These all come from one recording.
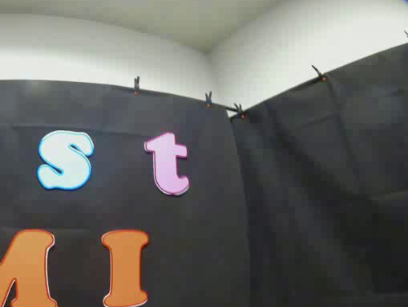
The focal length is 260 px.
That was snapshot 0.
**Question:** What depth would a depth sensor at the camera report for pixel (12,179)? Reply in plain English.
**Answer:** From the viewpoint of this photo, pixel (12,179) is 65.4 cm away.

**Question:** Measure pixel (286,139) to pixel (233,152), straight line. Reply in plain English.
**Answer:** The distance from pixel (286,139) to pixel (233,152) is 26.8 cm.

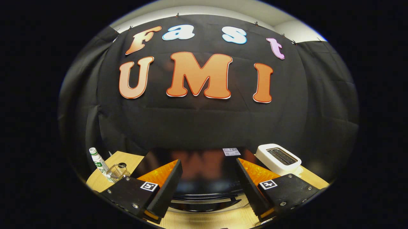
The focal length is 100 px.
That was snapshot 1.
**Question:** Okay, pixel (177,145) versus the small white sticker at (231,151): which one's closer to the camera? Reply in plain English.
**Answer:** Of pixel (177,145) and the small white sticker at (231,151), the camera is closer to the small white sticker at (231,151).

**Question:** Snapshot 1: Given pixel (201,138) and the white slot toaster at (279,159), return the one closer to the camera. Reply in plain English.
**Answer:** Comparing pixel (201,138) and the white slot toaster at (279,159), the smaller distance from the camera belongs to the white slot toaster at (279,159).

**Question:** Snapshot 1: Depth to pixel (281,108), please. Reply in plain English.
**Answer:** By my estimate, pixel (281,108) is 59.8 cm from the camera.

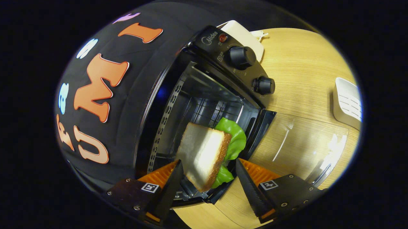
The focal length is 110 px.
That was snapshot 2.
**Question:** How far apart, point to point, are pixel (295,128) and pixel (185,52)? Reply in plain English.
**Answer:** The estimated distance from pixel (185,52) to pixel (295,128) is 19.6 cm.

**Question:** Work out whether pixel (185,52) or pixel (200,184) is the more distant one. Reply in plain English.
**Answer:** When pixel (185,52) and pixel (200,184) are compared by camera distance, the farther is pixel (200,184).

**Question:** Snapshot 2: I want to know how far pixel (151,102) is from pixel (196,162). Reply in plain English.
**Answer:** Pixel (196,162) lies at a distance from pixel (151,102) of about 11.1 cm.

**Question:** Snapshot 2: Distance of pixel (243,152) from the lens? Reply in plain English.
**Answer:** Pixel (243,152) appears at a camera distance of 15.9 cm.

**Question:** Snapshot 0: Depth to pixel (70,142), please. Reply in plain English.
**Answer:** Pixel (70,142) is at a depth of 83.4 cm.

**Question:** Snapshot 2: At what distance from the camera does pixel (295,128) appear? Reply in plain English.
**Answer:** Pixel (295,128) has a depth from the camera of 12.5 cm.

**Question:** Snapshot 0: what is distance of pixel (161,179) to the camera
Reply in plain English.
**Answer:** The z-distance from the camera to pixel (161,179) is 96.2 cm.

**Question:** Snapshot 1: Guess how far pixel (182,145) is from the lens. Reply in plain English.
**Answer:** Looking through the camera, pixel (182,145) is about 58.5 cm away.

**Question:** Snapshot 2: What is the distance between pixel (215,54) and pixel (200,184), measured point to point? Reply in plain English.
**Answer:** In the real scene, pixel (215,54) and pixel (200,184) are separated by 17.4 cm, point to point.

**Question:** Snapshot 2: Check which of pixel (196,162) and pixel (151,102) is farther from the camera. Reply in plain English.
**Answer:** Between pixel (196,162) and pixel (151,102), the more distant from the lens is pixel (196,162).

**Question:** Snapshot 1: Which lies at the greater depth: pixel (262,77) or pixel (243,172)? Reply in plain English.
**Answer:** Between pixel (243,172) and pixel (262,77), the one that lies farther from the camera is pixel (262,77).

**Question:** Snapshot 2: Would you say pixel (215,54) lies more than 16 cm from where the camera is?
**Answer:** no

